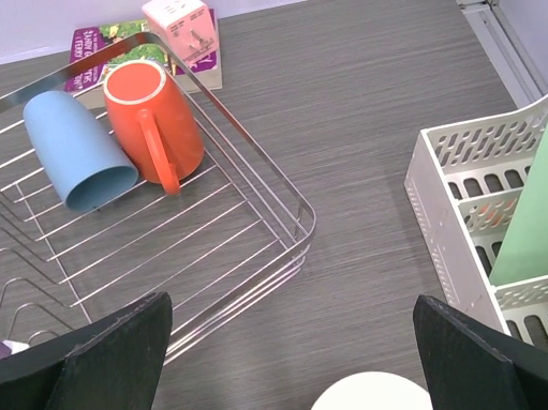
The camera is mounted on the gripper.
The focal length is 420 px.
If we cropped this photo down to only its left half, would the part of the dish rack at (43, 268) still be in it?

yes

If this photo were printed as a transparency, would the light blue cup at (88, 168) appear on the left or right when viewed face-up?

left

